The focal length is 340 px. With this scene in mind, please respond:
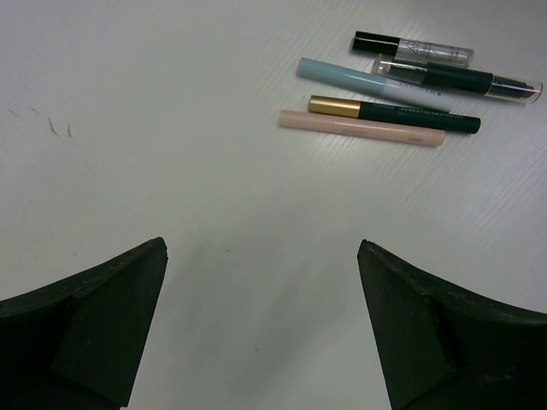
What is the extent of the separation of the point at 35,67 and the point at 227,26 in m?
0.179

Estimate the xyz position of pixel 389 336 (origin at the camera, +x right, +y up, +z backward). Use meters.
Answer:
(0.038, -0.044, -0.111)

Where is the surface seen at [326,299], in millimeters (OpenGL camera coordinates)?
(43, -81, -290)

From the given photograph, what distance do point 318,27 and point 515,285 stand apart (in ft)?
0.869

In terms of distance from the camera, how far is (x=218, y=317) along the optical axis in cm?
30.2

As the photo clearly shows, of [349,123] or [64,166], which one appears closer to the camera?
[349,123]

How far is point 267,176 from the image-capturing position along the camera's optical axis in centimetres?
28.4

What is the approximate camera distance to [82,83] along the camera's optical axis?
294mm

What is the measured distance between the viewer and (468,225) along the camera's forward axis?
271mm

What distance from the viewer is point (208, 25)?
0.909ft

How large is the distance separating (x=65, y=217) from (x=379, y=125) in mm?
290

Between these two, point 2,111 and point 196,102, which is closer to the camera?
point 196,102

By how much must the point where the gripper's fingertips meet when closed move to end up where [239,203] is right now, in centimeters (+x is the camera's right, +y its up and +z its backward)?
(-2.5, 2.0, -14.0)

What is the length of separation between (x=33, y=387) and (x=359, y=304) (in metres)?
0.253

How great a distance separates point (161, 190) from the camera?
0.296 m

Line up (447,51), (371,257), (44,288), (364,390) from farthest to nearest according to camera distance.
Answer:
(364,390) → (447,51) → (371,257) → (44,288)

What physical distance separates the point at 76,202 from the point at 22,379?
0.275m

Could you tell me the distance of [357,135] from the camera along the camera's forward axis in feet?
0.880

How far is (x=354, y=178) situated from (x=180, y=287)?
0.181m

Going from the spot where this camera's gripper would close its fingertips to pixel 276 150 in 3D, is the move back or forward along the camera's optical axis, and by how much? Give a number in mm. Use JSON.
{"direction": "forward", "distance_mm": 132}

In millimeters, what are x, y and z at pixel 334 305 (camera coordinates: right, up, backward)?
(50, -87, -289)

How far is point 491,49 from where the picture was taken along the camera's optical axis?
0.839ft

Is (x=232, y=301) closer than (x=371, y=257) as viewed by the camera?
No

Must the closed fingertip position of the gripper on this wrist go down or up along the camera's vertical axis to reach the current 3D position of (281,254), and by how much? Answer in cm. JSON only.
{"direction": "down", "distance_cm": 2.4}

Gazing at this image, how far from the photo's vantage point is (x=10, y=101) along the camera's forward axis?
0.994 ft

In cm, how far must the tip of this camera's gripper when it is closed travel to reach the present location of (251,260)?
14.8

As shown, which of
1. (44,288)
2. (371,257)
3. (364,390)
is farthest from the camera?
(364,390)
